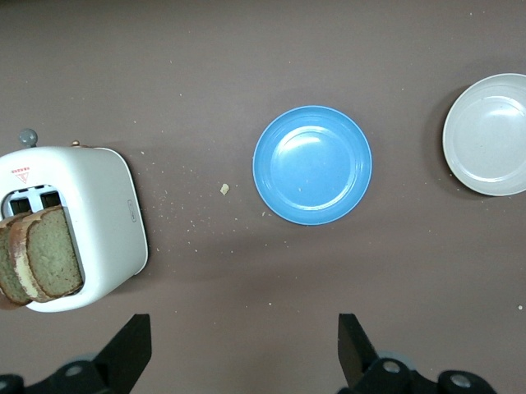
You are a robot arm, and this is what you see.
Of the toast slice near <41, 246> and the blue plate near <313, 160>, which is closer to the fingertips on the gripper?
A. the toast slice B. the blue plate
A. the toast slice
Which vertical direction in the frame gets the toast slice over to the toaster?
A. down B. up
B. up
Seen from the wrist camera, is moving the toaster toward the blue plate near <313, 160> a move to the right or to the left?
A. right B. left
A. right
